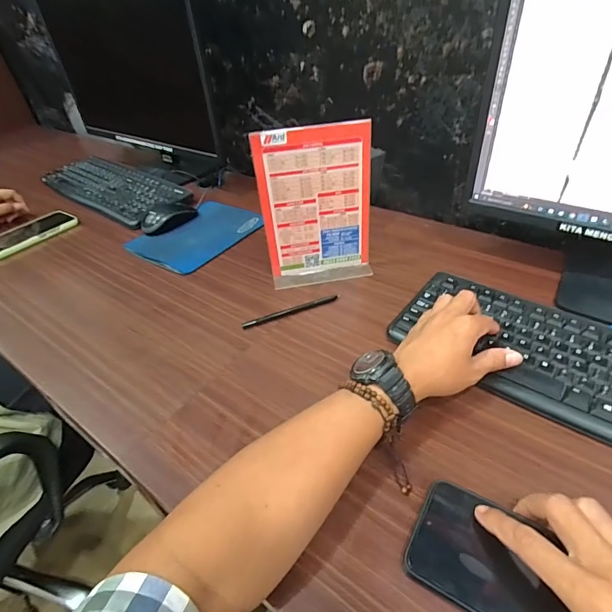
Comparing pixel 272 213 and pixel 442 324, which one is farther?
pixel 272 213

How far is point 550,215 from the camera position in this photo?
19.21 inches

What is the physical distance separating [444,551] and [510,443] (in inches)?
4.89

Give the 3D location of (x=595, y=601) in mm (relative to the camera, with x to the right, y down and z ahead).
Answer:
(166, 169, 209)

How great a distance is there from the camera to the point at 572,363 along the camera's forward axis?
39.2cm

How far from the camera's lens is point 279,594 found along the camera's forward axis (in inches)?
11.20

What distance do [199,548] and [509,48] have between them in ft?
1.852

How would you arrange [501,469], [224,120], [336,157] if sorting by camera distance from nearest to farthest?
[501,469] → [336,157] → [224,120]

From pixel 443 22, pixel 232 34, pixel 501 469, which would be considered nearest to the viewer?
pixel 501 469

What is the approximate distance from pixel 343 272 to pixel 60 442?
2.120 feet

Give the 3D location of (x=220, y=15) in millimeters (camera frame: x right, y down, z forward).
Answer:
(-165, -570, 781)

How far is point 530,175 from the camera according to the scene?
48.1cm

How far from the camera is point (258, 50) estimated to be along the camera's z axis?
0.777 m

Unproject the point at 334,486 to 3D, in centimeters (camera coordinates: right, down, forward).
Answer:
(2.4, 14.4, 30.4)

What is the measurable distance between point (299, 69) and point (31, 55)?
1147 mm

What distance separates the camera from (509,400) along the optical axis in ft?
1.251

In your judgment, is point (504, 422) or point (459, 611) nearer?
point (459, 611)

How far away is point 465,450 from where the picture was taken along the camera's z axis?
357mm

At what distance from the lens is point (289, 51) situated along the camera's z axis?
733 millimetres

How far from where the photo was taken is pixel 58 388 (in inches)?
18.56

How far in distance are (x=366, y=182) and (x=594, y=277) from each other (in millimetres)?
323

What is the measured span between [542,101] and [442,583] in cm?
49.8

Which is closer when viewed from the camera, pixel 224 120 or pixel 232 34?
pixel 232 34
